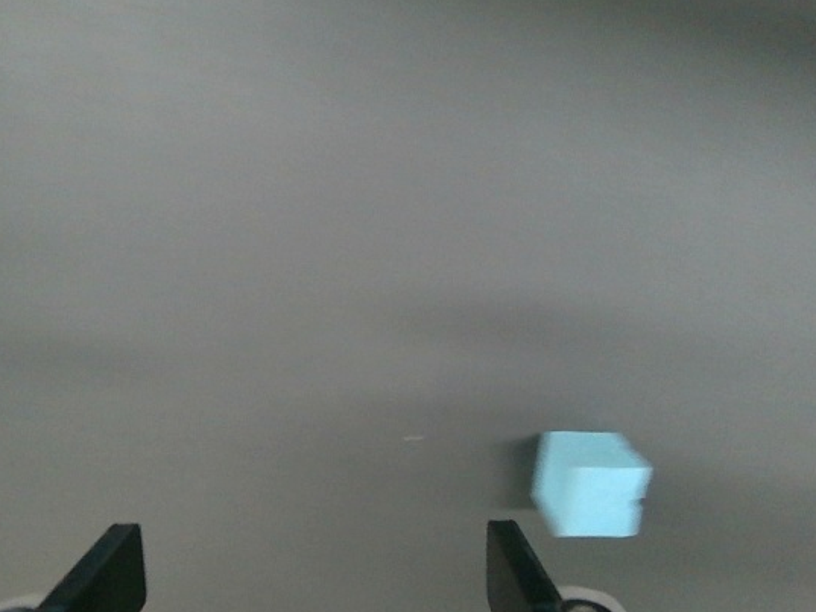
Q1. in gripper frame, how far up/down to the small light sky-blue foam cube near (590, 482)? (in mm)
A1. down: 69

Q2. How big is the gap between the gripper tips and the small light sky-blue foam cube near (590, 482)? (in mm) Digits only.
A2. 333

